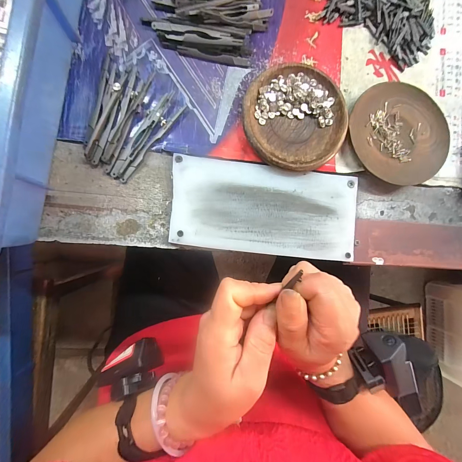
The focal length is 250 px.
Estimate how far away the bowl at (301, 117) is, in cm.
26.7
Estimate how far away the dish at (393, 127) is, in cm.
28.2
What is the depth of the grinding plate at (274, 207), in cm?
26.2
